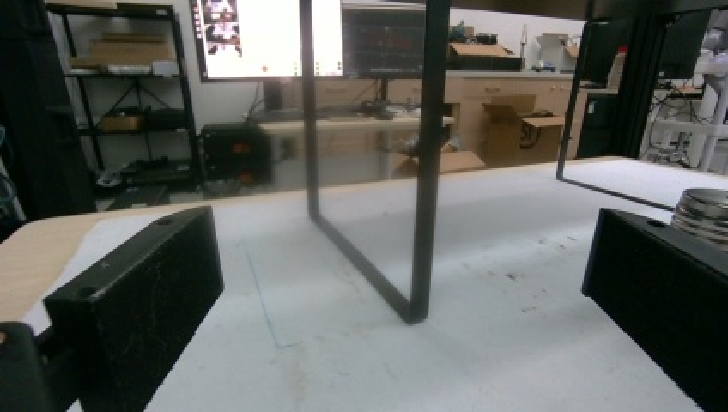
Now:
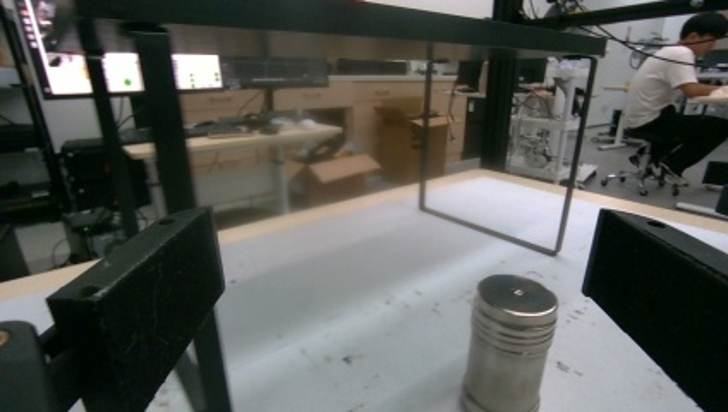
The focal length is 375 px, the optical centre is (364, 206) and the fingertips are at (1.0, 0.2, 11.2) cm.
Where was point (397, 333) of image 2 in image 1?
[557, 264]
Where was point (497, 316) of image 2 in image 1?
[709, 213]
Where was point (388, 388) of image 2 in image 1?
[558, 300]
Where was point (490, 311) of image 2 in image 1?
[702, 209]
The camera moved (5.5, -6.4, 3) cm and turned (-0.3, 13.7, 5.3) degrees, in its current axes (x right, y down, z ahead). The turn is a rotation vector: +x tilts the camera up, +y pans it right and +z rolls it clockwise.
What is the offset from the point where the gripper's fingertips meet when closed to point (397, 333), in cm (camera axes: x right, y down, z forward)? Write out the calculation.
In image 1: (557, 264)
Lens distortion: small
Without the rotation = (557, 264) rotated by (0.3, -13.7, -5.3) degrees = (458, 244)
Shift in y = 244 - 333 = -89 px
Pixels from centre = 244 - 206 = 38 px
Depth = (focal length * move down - pixels from centre * move ahead) / shift = (375 * (-6.4) - 38 * 3) / (-89) = (-2400 - 114) / (-89) = -2514 / (-89) = 28.2 cm
Right of the camera = (x - centre x) * depth / focal length = (397 - 364) * 28.2 / 375 = 2.5 cm
Down from the camera = (y - centre y) * depth / focal length = (333 - 206) * 28.2 / 375 = 9.6 cm
Offset = (right, down, depth) - fingertips = (2.5, 9.6, 28.2) - (1.0, 0.2, 11.2) = (1.5, 9.4, 17.0) cm
Would closing now pinch that exact spot? no
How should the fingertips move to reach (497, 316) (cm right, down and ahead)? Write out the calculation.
In image 1: (709, 213)
Lens distortion: small
Without the rotation = (709, 213) rotated by (0.3, -13.7, -5.3) degrees = (571, 187)
Shift in y = 187 - 316 = -129 px
Pixels from centre = 187 - 206 = -19 px
Depth = (focal length * move down - pixels from centre * move ahead) / shift = (375 * (-6.4) - (-19) * 3) / (-129) = (-2400 - (-57)) / (-129) = -2343 / (-129) = 18.2 cm
Right of the camera = (x - centre x) * depth / focal length = (497 - 364) * 18.2 / 375 = 6.5 cm
Down from the camera = (y - centre y) * depth / focal length = (316 - 206) * 18.2 / 375 = 5.3 cm
Offset = (right, down, depth) - fingertips = (6.5, 5.3, 18.2) - (1.0, 0.2, 11.2) = (5.5, 5.1, 7.0) cm
Would closing now pinch that exact spot? no
